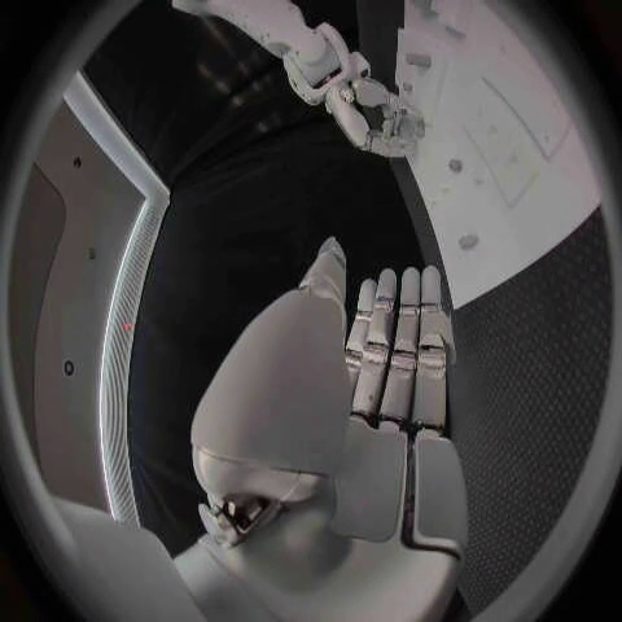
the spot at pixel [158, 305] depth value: 0.922 meters
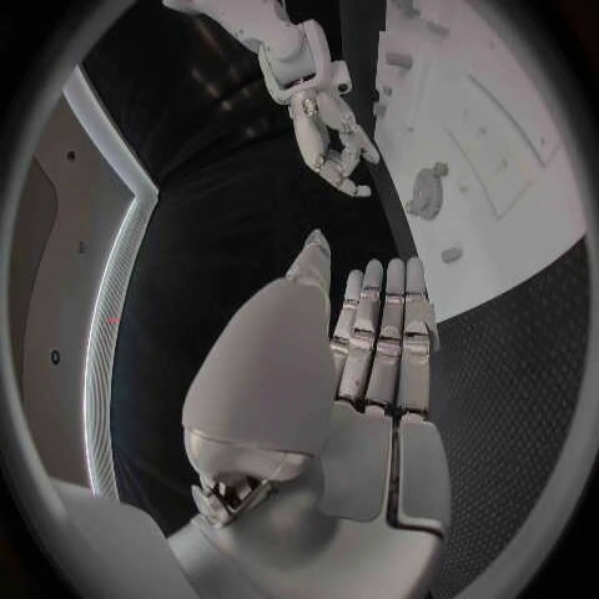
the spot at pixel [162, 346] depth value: 0.738 meters
